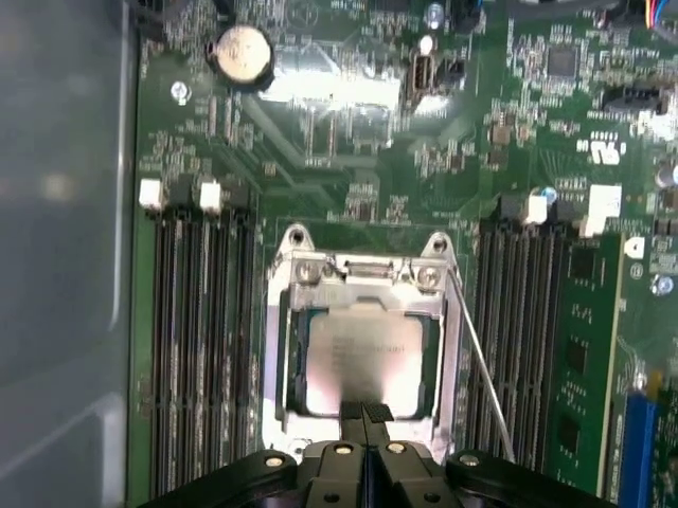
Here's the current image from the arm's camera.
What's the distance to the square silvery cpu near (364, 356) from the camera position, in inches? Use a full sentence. In this image, the depth of the square silvery cpu near (364, 356) is roughly 6 in.
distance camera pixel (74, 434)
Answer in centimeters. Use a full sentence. The depth of pixel (74, 434) is 14 cm.
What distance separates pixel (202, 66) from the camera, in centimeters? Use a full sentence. Along the camera's viewing axis, pixel (202, 66) is 16 cm out.
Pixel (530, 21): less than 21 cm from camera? yes
